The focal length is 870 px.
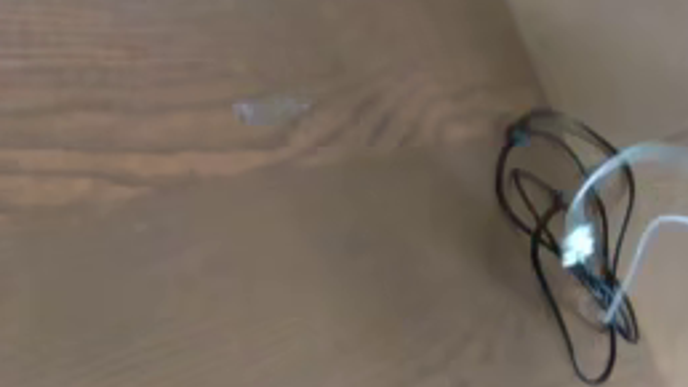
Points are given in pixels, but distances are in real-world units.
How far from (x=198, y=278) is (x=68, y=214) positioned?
9.0cm

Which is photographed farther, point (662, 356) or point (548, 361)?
point (662, 356)

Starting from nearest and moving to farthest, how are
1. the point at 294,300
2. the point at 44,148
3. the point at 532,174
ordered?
the point at 44,148
the point at 294,300
the point at 532,174

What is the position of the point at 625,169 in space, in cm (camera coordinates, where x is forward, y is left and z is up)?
(100.7, -28.8, 2.1)

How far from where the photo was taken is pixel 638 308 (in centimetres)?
101.4

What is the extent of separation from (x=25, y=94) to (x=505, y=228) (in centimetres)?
50.3

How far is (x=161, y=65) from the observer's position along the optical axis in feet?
1.72

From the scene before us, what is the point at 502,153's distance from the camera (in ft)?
2.90

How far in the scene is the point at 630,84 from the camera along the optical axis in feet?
3.27

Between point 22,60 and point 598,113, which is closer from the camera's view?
point 22,60

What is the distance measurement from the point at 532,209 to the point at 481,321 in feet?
0.64

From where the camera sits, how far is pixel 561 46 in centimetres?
102.6

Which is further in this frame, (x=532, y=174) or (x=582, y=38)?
(x=582, y=38)

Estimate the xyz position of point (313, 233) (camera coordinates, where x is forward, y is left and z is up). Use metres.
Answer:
(0.587, 0.022, -0.027)

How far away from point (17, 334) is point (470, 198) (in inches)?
19.40

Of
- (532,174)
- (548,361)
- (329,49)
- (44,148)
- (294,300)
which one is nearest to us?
(44,148)

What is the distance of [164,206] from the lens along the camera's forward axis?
481 mm

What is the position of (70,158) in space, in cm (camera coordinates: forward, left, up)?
(43.8, 14.2, 1.9)

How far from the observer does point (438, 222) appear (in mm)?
731

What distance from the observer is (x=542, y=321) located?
32.23 inches

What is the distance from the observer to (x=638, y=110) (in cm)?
99.6

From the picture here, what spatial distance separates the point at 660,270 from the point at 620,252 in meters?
0.04

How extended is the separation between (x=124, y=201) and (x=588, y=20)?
0.69 meters
